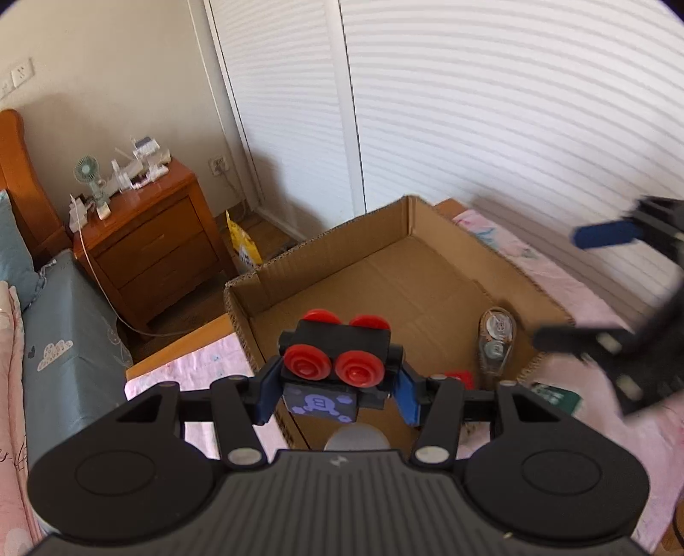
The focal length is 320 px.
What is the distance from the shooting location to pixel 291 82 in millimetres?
788

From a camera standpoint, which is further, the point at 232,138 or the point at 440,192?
the point at 232,138

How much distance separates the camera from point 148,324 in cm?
109.8

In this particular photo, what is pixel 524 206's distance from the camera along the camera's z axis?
1.570ft

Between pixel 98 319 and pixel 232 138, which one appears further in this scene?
pixel 232 138

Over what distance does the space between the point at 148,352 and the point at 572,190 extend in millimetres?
1302

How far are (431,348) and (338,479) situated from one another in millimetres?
261

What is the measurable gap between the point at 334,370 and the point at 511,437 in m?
0.075

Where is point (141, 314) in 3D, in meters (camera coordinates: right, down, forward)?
(-0.723, 0.103, 1.008)

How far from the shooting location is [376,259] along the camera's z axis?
39.8cm

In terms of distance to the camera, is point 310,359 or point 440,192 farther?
point 440,192

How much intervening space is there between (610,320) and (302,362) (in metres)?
0.386

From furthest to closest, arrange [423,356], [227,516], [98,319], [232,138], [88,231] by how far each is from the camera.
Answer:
1. [232,138]
2. [88,231]
3. [98,319]
4. [423,356]
5. [227,516]

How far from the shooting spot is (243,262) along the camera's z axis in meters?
1.054

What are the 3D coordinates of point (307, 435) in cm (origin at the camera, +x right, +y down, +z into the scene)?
(-2.7, 13.0, 25.8)

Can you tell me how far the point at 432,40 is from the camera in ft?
1.313

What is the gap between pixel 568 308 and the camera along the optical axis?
0.311 metres

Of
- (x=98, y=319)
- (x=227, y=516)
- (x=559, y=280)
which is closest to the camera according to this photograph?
(x=227, y=516)

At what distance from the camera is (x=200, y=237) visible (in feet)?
3.389

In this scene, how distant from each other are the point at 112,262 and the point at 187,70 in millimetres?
822

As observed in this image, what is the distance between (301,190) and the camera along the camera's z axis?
1.152 m

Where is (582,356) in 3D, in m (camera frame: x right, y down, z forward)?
(0.113, 0.032, 0.112)

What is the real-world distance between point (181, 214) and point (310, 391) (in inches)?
38.94
